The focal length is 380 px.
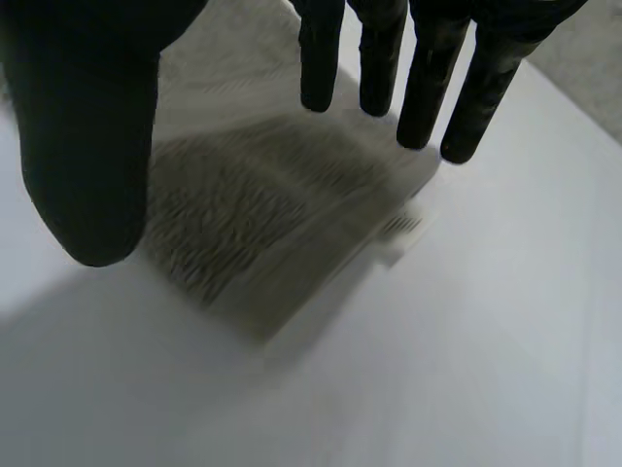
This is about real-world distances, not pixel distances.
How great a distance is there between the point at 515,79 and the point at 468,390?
1.664 feet

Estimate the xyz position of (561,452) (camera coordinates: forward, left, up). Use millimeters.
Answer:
(182, -122, -107)

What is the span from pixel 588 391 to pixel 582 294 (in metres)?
0.083

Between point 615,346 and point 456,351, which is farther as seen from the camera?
point 615,346

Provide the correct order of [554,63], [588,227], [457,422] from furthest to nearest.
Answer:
[554,63] → [588,227] → [457,422]

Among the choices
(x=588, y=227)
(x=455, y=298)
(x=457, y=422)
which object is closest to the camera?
(x=457, y=422)

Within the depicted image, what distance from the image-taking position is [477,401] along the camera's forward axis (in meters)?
0.174

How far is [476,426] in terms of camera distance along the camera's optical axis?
16.7 cm

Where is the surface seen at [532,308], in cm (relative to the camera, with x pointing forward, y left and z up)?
(23.5, -13.9, -4.9)

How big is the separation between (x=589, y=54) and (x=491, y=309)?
541 millimetres

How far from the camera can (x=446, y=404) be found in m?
0.166

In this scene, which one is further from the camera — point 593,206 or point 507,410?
point 593,206

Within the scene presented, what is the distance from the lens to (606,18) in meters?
0.522

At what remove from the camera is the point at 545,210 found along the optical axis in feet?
1.042

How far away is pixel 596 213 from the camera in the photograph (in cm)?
36.7

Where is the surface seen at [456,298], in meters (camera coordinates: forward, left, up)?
(0.209, -0.081, -0.037)

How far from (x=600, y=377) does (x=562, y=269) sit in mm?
78

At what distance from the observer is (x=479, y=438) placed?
164 millimetres

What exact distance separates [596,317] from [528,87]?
0.389 m

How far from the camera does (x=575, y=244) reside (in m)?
0.311

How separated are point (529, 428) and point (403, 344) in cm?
7.5

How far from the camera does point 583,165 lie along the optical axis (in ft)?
1.422

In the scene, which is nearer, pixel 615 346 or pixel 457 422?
pixel 457 422
